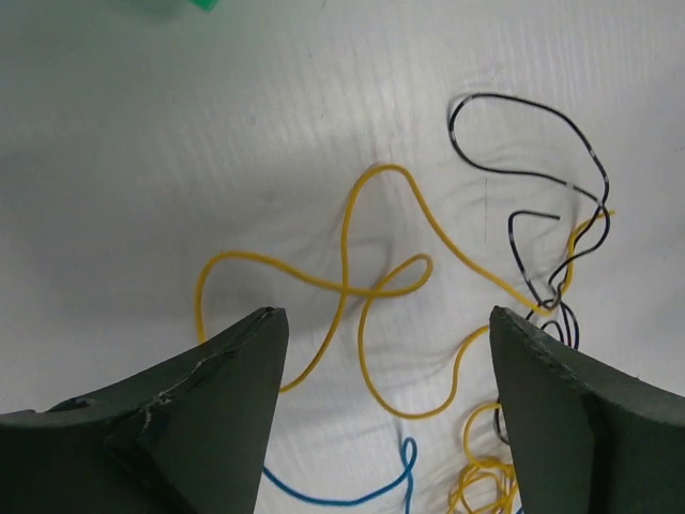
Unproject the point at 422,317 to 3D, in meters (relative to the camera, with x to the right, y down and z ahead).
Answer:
(0.030, 0.023, 0.171)

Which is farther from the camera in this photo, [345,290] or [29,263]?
[345,290]

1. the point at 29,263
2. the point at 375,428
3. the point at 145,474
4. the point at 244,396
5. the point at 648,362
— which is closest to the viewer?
the point at 145,474

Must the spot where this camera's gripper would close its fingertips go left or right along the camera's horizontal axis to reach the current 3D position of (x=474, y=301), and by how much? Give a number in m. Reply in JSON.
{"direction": "right", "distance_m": 0.036}

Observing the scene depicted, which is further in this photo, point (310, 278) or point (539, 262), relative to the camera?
point (539, 262)

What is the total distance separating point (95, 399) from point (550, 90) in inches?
6.25

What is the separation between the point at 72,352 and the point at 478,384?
0.475 ft

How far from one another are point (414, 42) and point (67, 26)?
0.300ft

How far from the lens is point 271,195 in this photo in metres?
0.144

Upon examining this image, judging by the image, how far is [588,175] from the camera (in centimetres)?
17.0

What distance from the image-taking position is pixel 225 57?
130mm

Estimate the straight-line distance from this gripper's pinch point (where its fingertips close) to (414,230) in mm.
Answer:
33

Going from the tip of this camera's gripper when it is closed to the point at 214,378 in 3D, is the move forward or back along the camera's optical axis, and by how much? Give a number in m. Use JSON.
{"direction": "back", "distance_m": 0.056}

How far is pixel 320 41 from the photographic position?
0.441 feet

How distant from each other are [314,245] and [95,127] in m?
0.068

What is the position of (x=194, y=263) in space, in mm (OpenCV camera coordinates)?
(-44, 2, 145)

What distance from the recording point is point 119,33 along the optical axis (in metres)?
0.124

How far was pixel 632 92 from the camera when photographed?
0.538ft

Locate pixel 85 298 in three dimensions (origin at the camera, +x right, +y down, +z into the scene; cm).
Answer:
(-7.3, 1.2, 14.1)

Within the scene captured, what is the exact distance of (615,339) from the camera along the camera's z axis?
20.1 centimetres

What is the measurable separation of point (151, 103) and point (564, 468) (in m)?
0.131

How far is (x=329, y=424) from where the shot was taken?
17.5 cm

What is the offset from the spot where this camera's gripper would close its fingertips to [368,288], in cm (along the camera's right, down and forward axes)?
(-0.5, -0.9, 1.3)

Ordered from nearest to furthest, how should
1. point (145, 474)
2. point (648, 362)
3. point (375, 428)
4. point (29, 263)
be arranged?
point (145, 474) → point (29, 263) → point (375, 428) → point (648, 362)

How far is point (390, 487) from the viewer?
0.631 feet

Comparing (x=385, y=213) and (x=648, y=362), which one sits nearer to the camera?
(x=385, y=213)

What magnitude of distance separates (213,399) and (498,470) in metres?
0.165
